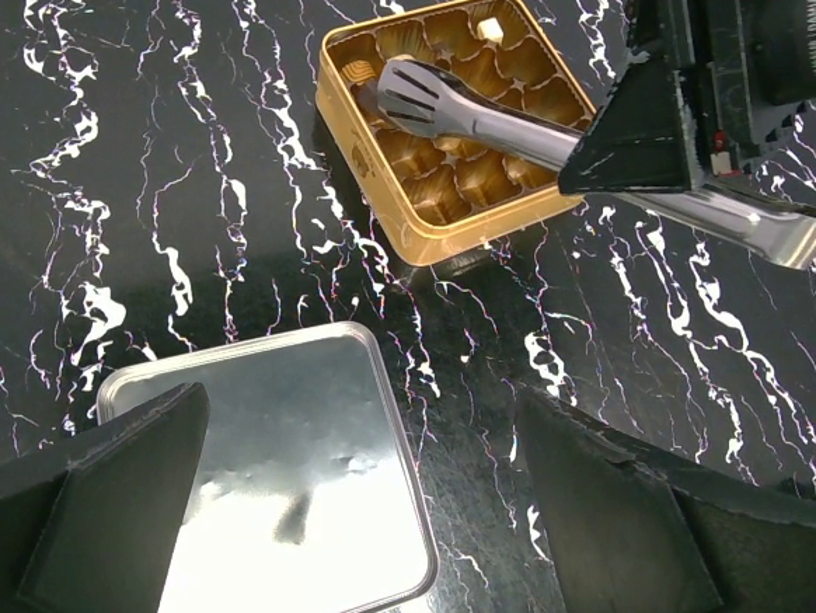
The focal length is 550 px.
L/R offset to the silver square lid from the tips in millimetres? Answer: left by 40
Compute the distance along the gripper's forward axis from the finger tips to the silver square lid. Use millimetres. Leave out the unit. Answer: 41
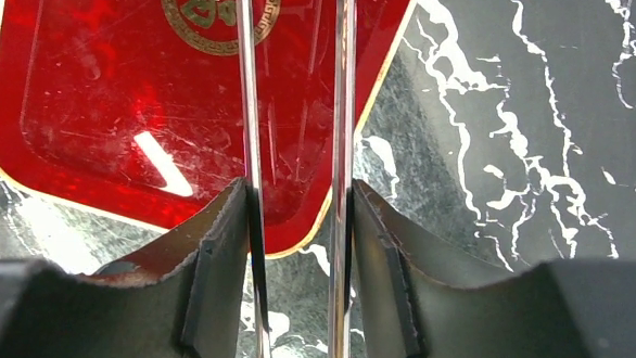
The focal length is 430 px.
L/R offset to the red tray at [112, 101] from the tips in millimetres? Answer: left by 94
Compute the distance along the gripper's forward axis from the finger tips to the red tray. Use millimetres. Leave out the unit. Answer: 68
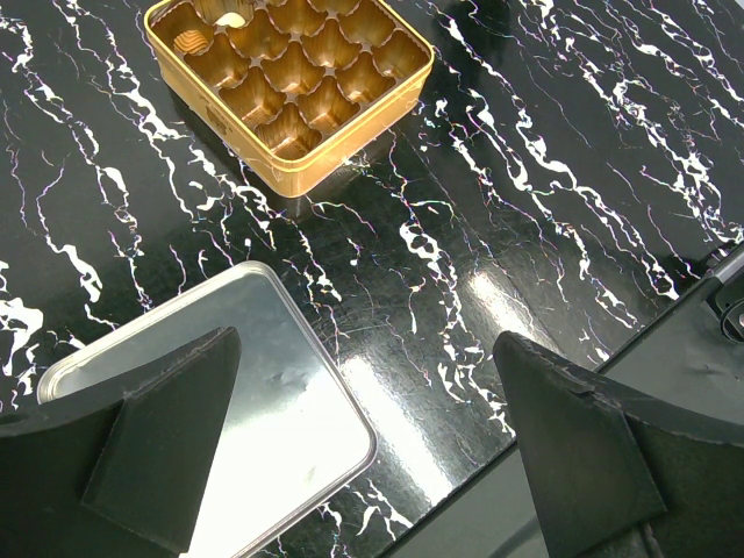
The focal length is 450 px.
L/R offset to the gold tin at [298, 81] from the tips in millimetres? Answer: left by 67
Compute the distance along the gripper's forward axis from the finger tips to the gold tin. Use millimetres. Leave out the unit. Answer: 313
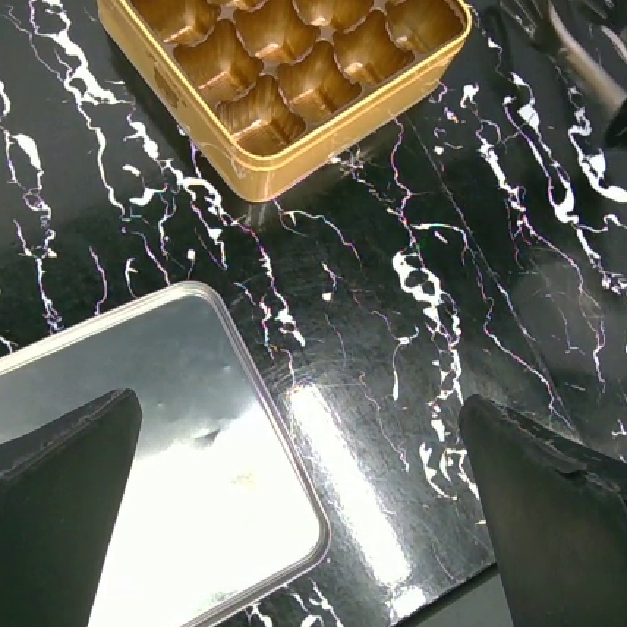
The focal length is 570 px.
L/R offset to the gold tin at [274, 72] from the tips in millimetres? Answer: left by 20
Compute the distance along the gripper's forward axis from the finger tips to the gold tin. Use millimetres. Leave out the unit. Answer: 251
